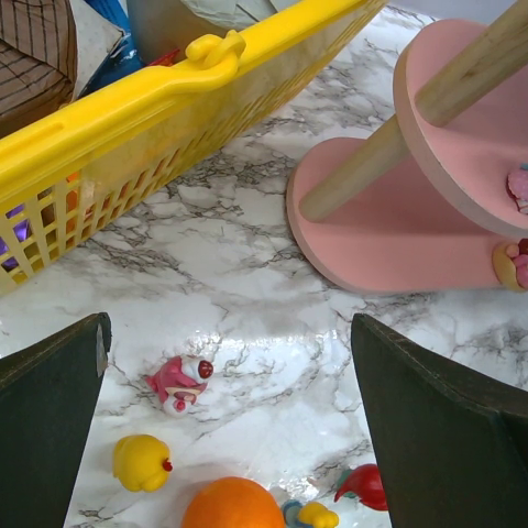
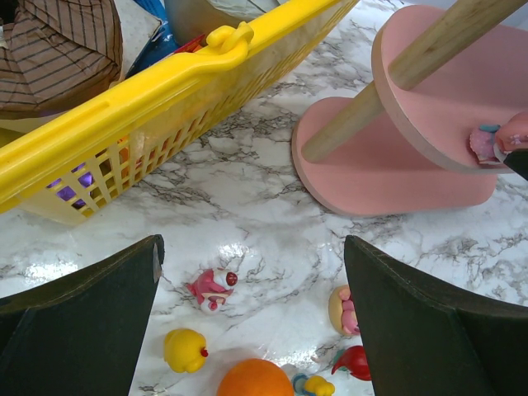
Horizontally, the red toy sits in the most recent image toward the right.
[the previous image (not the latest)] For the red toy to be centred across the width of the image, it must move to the left.
